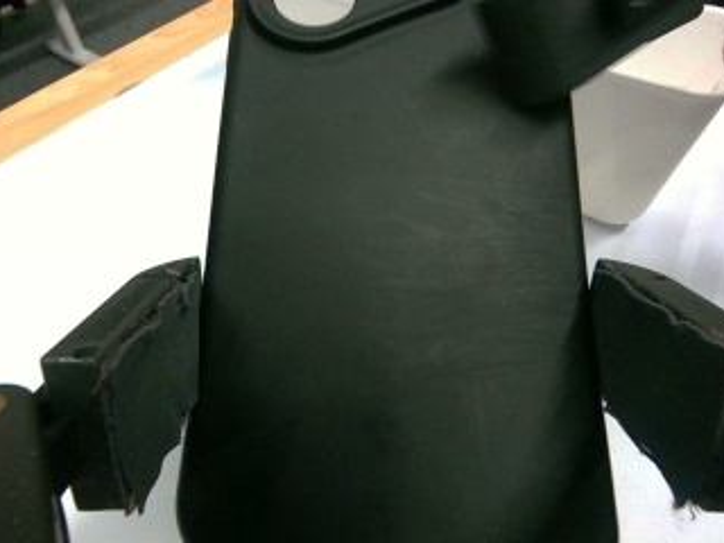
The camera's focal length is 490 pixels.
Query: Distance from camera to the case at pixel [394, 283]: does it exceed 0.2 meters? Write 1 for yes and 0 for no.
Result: 0
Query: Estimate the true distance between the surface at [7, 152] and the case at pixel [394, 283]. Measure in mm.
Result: 405 millimeters
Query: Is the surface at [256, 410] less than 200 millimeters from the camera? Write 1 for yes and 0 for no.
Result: 1
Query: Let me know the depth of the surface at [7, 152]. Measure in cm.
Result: 37 centimeters
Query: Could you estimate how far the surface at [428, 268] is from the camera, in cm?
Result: 10 centimeters
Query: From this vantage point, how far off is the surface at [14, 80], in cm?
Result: 155 centimeters
